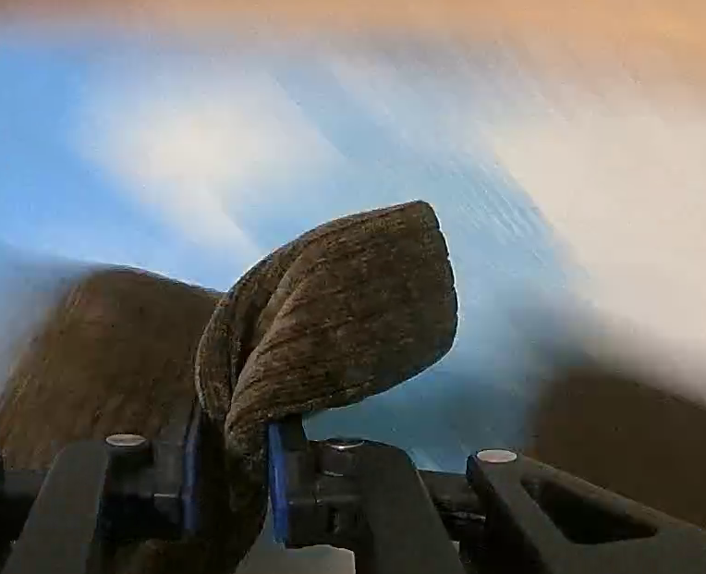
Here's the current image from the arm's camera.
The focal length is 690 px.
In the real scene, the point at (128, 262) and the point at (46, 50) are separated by 357 millimetres, point to point.
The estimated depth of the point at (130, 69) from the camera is 504 millimetres.
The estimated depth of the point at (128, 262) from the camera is 342 millimetres.
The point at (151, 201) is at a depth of 374 millimetres.
